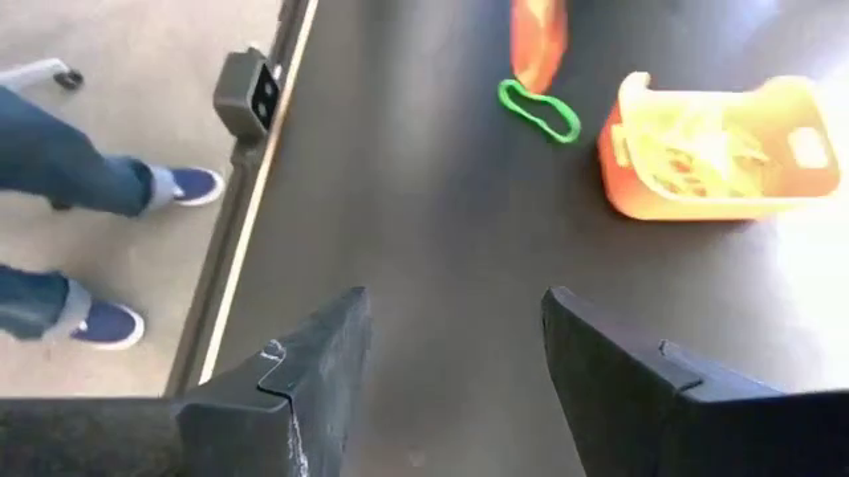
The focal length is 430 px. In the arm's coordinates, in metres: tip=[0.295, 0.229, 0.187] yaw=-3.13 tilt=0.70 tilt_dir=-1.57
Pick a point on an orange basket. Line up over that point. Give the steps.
Orange basket: at (740, 171)
Spot straight below the gripper: (432, 360)
Offset right in the picture ≈ 0.243 m
Offset up in the picture ≈ 0.143 m
Picture right, in the arm's axes = (cos(yaw), sin(yaw)) = (cos(-3.13), sin(-3.13)) = (-1.000, -0.012)
Picture up, in the arm's axes = (-sin(yaw), cos(yaw)) = (0.012, -1.000)
Move = offset right · picture right + offset up · picture up = 0.243 · (-1.000, -0.012) + 0.143 · (0.012, -1.000) = (-0.241, -0.146) m
New position = tip + move = (0.295, 0.229) + (-0.241, -0.146) = (0.054, 0.083) m
Length of the move = √((-0.241)² + (-0.146)²) = 0.282 m
Lined up before the move (within 0.02 m)? 0.282 ≥ 0.02, so no
